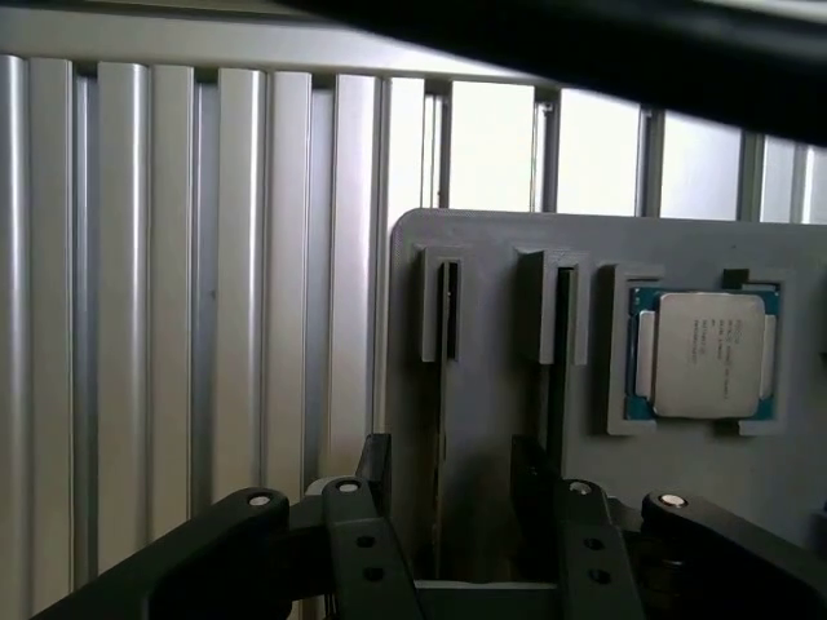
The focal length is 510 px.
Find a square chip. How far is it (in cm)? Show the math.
Position in the image: (702, 351)
Edge pixels: (631, 353), (772, 356)
Span in the image = sqrt((772 - 631)**2 + (356 - 353)**2) = 141 px
Actual span ~ 5.0 cm
Depth = focal length * actual span / span in the image = 510 * 5.0 / 141 = 18.1 cm
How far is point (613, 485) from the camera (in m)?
0.184
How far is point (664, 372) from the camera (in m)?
0.169
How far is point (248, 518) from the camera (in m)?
0.091
